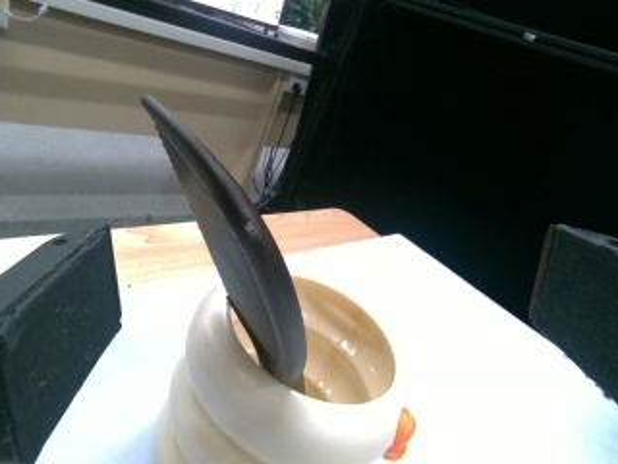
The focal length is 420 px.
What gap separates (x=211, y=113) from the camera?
163.7 centimetres

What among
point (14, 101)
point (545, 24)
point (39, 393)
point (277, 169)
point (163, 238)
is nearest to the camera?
point (39, 393)

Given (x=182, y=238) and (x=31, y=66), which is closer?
(x=182, y=238)

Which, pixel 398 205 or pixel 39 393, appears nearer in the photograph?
pixel 39 393

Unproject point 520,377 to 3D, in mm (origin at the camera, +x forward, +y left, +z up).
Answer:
(403, -196, -136)

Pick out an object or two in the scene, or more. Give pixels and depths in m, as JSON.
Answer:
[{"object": "dark curved spatula", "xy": [232, 240], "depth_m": 0.091}, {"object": "ribbed cream ceramic cup", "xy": [277, 406], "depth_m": 0.147}]

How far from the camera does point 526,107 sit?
110.5 cm

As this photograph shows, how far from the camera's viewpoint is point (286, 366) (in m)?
0.133

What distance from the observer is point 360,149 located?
145.6 centimetres

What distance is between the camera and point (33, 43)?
1127mm

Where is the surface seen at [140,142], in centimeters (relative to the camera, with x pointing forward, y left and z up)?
(223.0, 92.6, 49.1)

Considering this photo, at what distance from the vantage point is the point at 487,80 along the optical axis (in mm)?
1160

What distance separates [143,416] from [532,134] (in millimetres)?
1151

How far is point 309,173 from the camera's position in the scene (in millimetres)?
1559

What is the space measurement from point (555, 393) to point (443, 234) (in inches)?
35.81

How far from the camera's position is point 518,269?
115.5 centimetres

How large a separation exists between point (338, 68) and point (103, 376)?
1.308 meters

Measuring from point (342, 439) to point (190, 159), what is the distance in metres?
0.118
